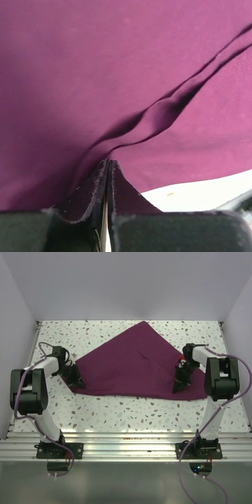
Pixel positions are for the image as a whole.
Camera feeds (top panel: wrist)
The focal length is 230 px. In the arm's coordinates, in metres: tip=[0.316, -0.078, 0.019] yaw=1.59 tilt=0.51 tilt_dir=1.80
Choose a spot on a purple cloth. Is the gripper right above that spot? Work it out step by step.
Purple cloth: at (50, 71)
Going straight down, the gripper lands at: (104, 152)
Gap right in the image ~ -0.024 m
Gap up in the image ~ 0.066 m
Image right, in the arm's axes = (cos(yaw), sin(yaw)) = (cos(1.59), sin(1.59)) = (-0.019, 1.000)
Image up, in the arm's axes = (-sin(yaw), cos(yaw)) = (-1.000, -0.019)
Move = gap right * image right + gap up * image up = -0.024 * (-0.019, 1.000) + 0.066 * (-1.000, -0.019) = (-0.066, -0.025) m
Goal = tip + move = (0.316, -0.078) + (-0.066, -0.025) = (0.250, -0.103) m
Distance to move = sqrt((-0.066)**2 + (-0.025)**2) = 0.071 m
Lined up (within 0.02 m)? 0.071 >= 0.02, so no
